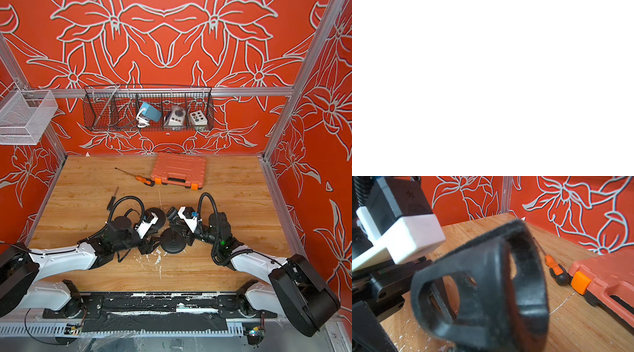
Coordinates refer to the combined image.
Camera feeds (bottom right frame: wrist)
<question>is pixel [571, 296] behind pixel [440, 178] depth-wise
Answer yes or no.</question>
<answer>No.</answer>
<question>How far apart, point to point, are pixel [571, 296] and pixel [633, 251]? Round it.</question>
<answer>About 0.20 m.</answer>
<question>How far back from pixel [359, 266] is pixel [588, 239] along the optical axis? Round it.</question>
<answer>About 0.45 m.</answer>
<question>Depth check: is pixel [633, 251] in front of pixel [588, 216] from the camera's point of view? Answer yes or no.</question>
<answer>Yes.</answer>
